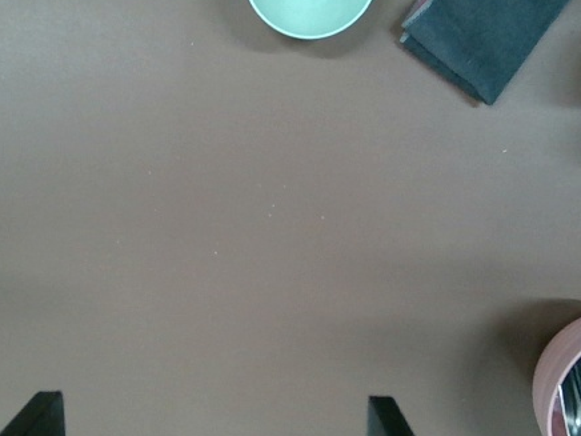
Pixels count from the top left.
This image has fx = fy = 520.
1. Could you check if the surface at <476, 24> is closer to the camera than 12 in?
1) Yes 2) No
2) No
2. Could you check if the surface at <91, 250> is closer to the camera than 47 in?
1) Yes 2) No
1) Yes
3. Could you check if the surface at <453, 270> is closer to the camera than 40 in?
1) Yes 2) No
1) Yes
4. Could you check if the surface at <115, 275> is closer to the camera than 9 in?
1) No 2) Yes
1) No
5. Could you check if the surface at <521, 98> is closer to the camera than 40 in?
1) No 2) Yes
2) Yes
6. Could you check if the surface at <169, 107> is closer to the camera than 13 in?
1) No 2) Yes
1) No
